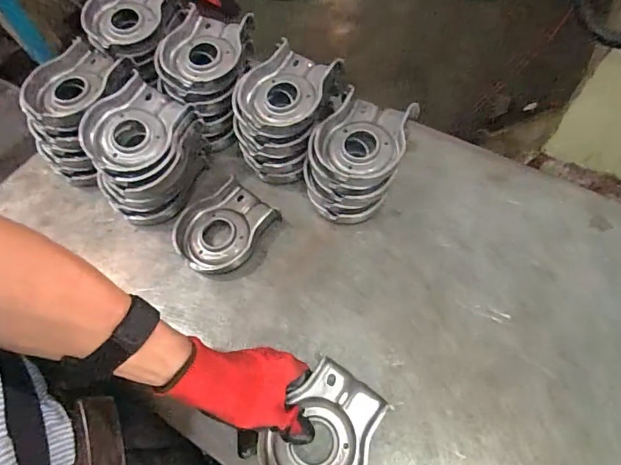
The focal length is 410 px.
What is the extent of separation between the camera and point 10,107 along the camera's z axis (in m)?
1.64

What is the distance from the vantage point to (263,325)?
1.546ft

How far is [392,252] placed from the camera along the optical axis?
496 millimetres

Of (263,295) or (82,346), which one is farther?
(263,295)

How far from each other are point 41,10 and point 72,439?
1761 mm

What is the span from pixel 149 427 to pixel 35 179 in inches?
16.36

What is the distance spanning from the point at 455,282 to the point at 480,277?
31 millimetres

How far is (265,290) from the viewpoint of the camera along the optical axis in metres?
0.49

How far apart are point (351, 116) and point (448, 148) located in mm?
154

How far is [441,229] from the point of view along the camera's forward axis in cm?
50.9

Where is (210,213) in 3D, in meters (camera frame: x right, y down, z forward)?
(-0.131, -0.025, 0.545)

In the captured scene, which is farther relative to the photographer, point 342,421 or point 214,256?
point 214,256

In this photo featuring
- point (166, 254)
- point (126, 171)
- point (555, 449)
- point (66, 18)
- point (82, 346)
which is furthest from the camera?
point (66, 18)

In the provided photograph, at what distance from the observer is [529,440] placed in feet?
1.29

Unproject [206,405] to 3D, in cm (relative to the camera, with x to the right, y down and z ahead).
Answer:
(-8.2, 13.7, 33.0)

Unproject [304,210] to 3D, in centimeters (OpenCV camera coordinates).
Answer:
(-0.8, -2.9, 54.7)

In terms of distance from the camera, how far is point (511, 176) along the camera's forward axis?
55.0cm

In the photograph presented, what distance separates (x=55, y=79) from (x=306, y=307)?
0.43 metres

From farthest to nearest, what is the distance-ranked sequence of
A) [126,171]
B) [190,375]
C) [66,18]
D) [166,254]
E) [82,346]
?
[66,18] > [166,254] > [126,171] > [190,375] > [82,346]

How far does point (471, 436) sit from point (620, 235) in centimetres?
30.3

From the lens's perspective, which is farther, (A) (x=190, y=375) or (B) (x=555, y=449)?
(B) (x=555, y=449)

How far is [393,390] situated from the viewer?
426 millimetres

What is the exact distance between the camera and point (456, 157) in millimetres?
567
